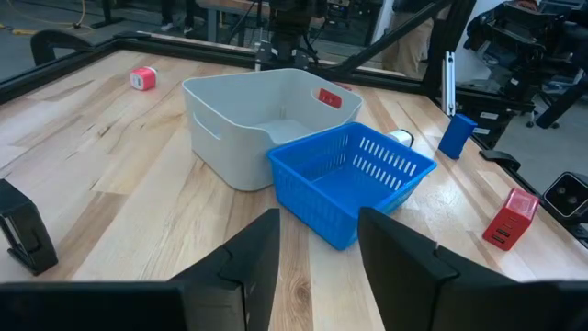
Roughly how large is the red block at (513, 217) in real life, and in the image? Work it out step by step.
True size ≈ 6.5 cm
Edges: (496, 245), (529, 194)
Size in the image = √((529 - 496)² + (245 - 194)²) = 61 px
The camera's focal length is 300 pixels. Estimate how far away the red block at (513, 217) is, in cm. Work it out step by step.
Distance from the camera = focal length · true size / size in the image = 300 · 6.5 / 61 = 32.0 cm
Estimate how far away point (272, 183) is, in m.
0.34
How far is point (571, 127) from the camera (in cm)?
345.2
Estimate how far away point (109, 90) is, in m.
0.48
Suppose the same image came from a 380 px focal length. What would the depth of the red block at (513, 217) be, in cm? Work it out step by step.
Distance from the camera = focal length · true size / size in the image = 380 · 6.5 / 61 = 40.5 cm
